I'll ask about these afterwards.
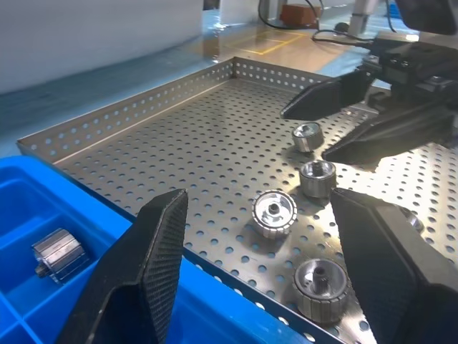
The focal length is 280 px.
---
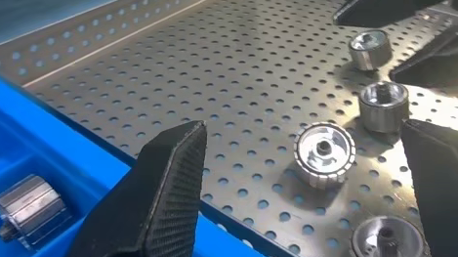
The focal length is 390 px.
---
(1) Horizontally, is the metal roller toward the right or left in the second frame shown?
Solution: Right.
